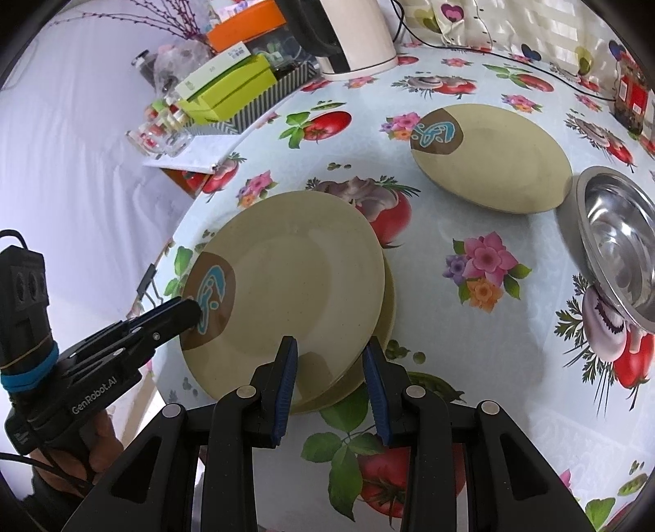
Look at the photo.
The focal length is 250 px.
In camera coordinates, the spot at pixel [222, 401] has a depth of 7.0 centimeters.
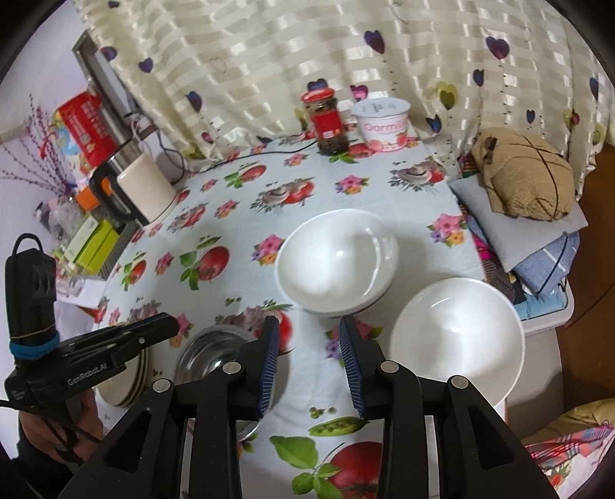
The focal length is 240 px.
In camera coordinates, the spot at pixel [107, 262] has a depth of 49.2 centimeters.
